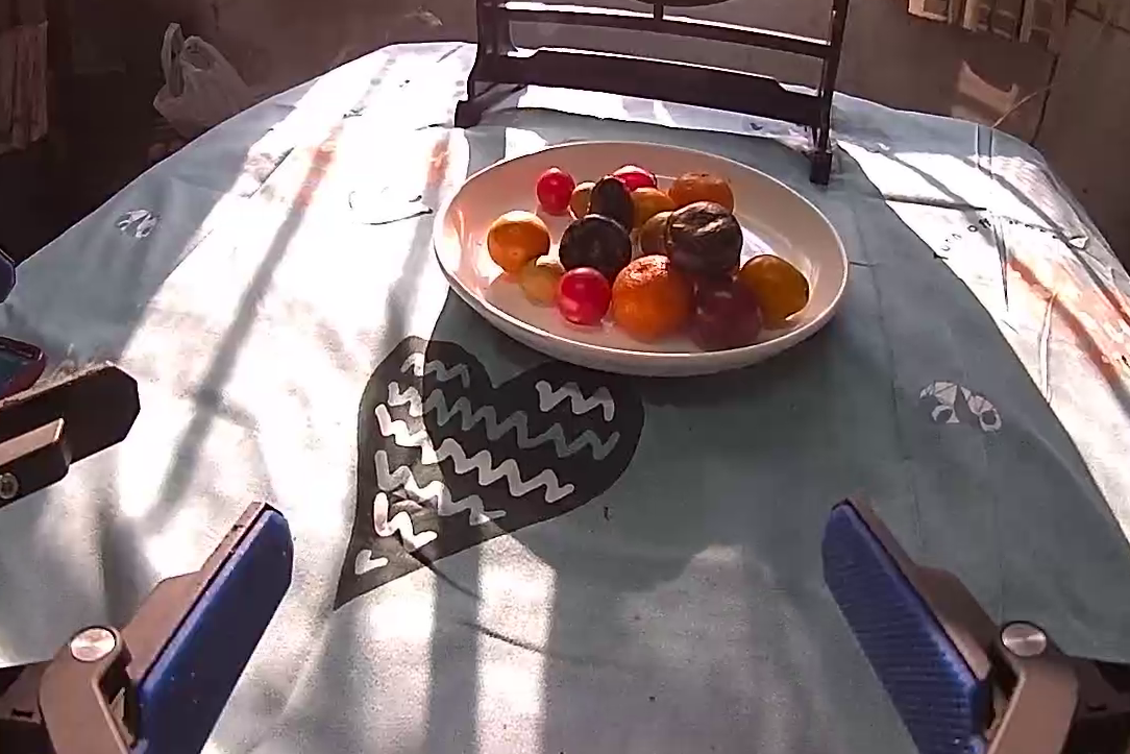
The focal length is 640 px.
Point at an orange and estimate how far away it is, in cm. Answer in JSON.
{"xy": [654, 291], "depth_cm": 33.0}
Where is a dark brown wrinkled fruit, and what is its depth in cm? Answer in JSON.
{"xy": [706, 240], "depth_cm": 31.6}
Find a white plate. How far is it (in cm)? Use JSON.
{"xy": [781, 225], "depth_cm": 42.8}
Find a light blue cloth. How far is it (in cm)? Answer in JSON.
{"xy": [579, 738], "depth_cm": 18.8}
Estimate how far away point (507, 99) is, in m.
0.669
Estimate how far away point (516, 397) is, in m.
0.319
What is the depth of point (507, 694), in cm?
20.2
